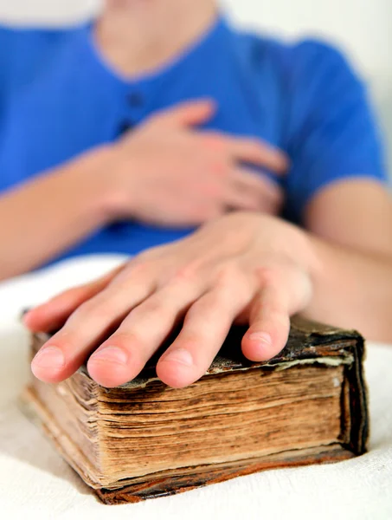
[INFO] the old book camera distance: 261 mm
